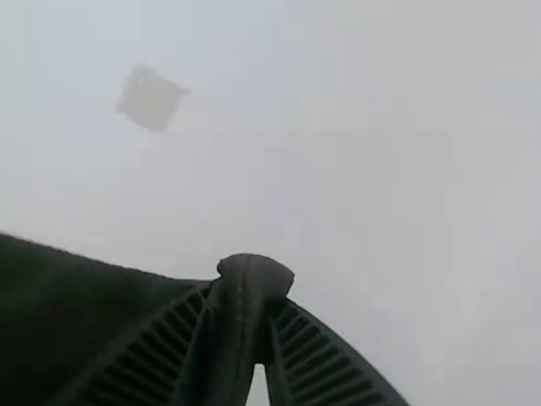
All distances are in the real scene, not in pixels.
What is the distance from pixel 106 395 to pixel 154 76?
0.46m

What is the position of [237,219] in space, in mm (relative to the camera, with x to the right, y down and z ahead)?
(-35, 18, 536)

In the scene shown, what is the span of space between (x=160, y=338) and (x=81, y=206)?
1.533ft

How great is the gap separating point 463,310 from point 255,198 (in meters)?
0.26

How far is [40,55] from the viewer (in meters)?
0.49

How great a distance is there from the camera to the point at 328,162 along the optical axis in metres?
0.52

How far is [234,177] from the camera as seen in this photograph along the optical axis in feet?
1.73

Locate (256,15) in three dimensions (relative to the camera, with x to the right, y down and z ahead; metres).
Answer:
(-0.013, -0.180, 0.485)

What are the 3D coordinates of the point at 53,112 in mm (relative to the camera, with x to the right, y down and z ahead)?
(-219, -91, 512)

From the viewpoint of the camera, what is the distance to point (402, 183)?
519mm

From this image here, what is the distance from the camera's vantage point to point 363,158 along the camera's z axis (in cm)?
51.4

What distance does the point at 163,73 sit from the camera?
508mm

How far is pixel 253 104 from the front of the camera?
19.96 inches

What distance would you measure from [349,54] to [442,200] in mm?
178

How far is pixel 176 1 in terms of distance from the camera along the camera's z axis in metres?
0.49

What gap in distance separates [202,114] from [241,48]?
76 millimetres

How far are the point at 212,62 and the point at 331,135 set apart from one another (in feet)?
0.46

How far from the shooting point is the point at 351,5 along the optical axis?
0.47 meters
